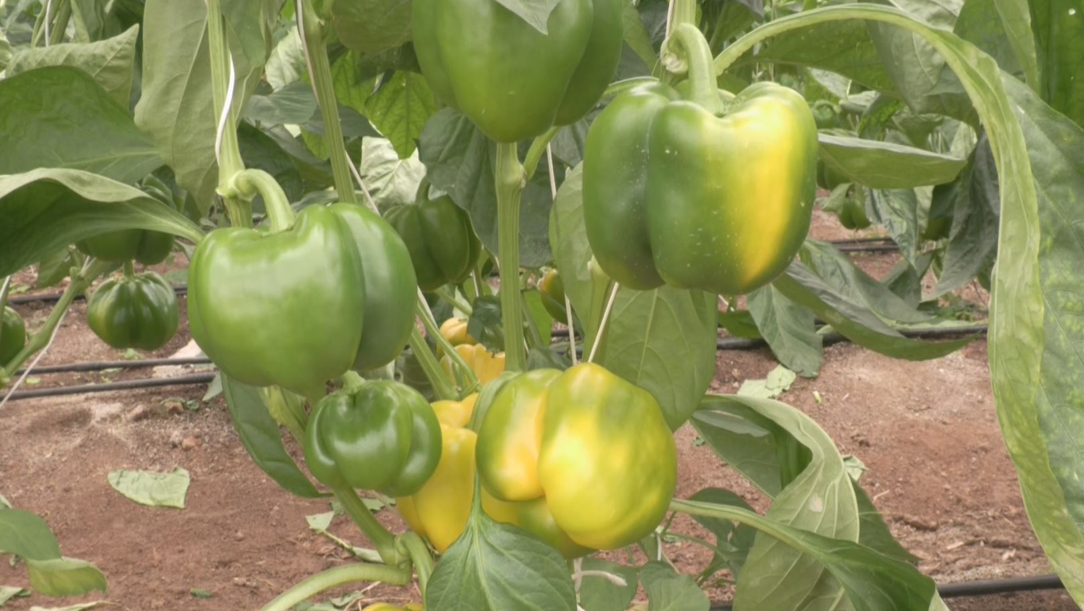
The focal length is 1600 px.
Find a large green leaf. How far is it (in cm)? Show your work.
Pixel: (476, 183)
Edge pixels: (426, 121), (552, 257)
Size in pixels = sqrt((552 - 426)^2 + (257 - 121)^2) = 185 px
True size ≈ 8.4 cm
Distance = focal length * true size / size in pixels = 1600 * 8.4 / 185 = 72.6 cm
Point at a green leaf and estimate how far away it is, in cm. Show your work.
Pixel: (857, 317)
Edge pixels: (776, 279), (952, 352)
Size in pixels = sqrt((952 - 776)^2 + (352 - 279)^2) = 191 px
True size ≈ 8.5 cm
Distance = focal length * true size / size in pixels = 1600 * 8.5 / 191 = 71.2 cm
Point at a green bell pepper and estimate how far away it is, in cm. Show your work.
Pixel: (700, 184)
Edge pixels: (585, 223), (815, 141)
Size in pixels = sqrt((815 - 585)^2 + (223 - 141)^2) = 244 px
True size ≈ 8.2 cm
Distance = focal length * true size / size in pixels = 1600 * 8.2 / 244 = 53.8 cm
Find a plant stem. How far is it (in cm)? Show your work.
Pixel: (511, 252)
Edge pixels: (506, 144), (513, 370)
Size in pixels = sqrt((513 - 506)^2 + (370 - 144)^2) = 226 px
True size ≈ 9.1 cm
Distance = focal length * true size / size in pixels = 1600 * 9.1 / 226 = 64.4 cm
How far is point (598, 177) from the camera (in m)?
0.556
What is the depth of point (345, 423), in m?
0.599
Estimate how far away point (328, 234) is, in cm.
54.3
